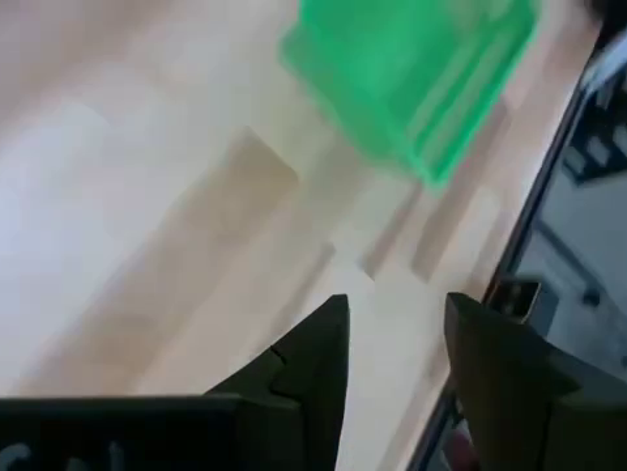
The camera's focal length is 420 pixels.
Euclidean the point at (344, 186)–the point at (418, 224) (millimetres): 71
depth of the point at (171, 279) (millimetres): 263
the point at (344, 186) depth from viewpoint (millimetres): 319
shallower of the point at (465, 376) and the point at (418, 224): point at (465, 376)
